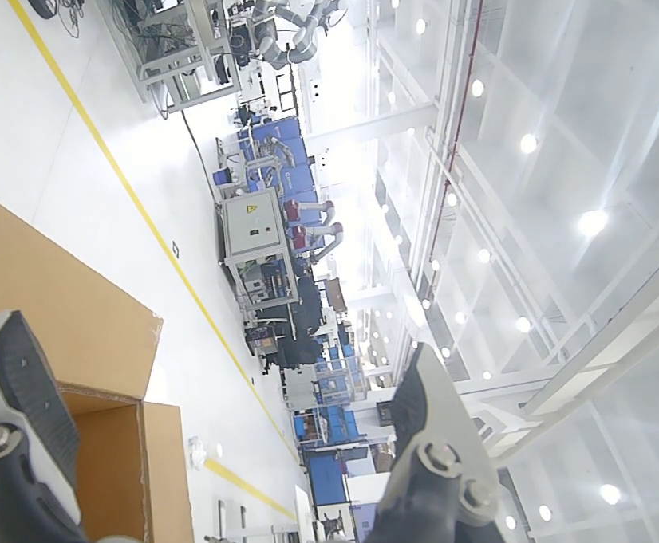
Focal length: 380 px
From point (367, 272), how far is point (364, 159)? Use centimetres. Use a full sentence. The distance of point (367, 272) from point (364, 159) is about 209.2 cm.
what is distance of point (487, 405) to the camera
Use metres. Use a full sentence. Relative to the camera, point (487, 405) sits at a depth of 7.189 m.
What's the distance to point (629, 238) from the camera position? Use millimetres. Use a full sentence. The depth of point (629, 238) is 5192 mm.
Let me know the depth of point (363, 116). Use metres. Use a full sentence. Along the camera's viewing axis, point (363, 116) is 7.917 m out.
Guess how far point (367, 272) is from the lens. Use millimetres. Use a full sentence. The depth of point (367, 272) is 7732 mm.
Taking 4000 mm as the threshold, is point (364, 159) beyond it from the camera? yes
